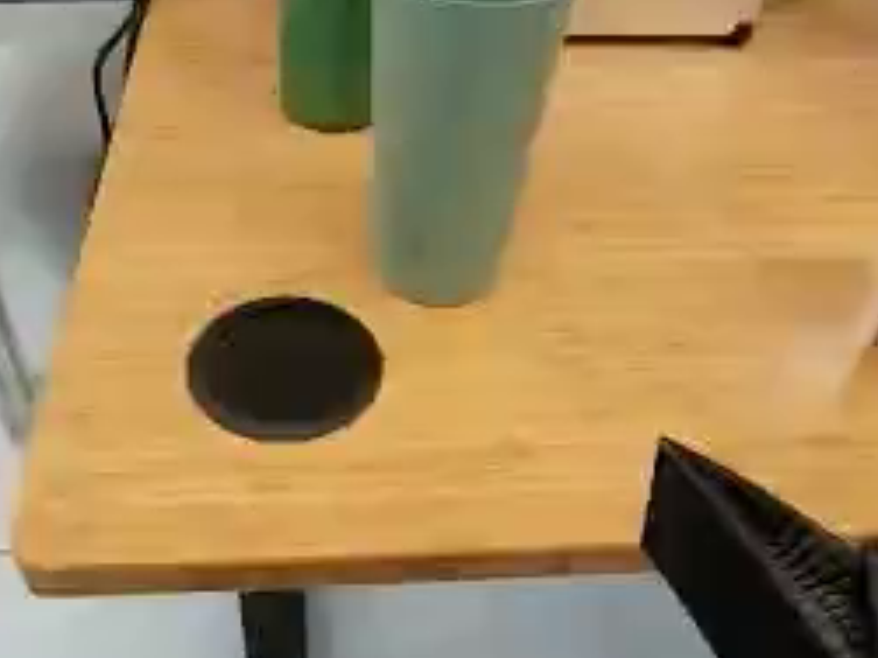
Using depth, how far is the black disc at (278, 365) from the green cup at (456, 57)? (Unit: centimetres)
16.6 cm
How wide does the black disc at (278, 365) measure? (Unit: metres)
0.091 m
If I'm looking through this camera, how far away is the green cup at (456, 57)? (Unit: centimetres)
33.6 cm
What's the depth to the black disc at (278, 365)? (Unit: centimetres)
40.3 cm
